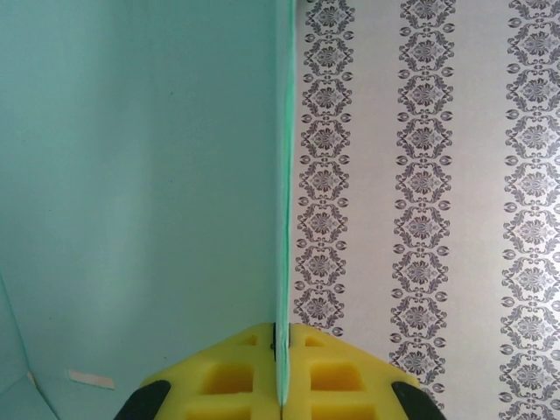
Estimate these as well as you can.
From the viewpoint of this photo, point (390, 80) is 0.472 meters away.
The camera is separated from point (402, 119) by 0.467 meters.
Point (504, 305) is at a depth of 0.432 meters.
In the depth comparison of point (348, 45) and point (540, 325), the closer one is point (540, 325).
